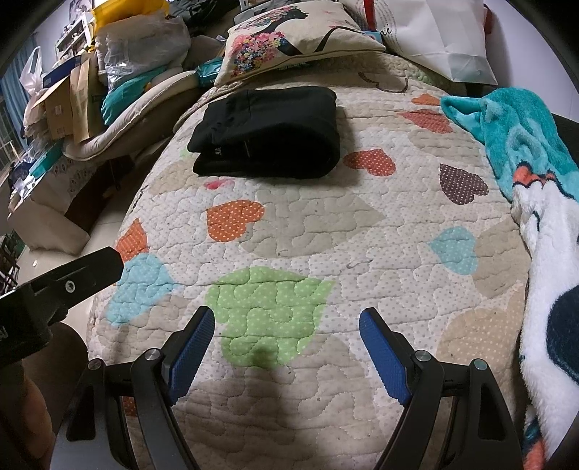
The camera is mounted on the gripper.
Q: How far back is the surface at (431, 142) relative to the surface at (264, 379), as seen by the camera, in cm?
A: by 11.6 centimeters
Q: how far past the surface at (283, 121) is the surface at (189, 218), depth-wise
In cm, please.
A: Roughly 3.8 centimeters.
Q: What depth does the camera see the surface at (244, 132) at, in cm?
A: 19.3 centimeters or so.
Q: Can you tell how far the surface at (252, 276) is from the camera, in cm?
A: It's roughly 17.2 centimeters from the lens.
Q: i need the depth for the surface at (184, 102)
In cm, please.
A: Roughly 46.2 centimeters.
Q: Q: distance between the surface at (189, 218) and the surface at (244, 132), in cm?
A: Around 10.7 centimeters.
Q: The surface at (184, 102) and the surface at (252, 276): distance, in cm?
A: It comes to 57.0 centimeters.
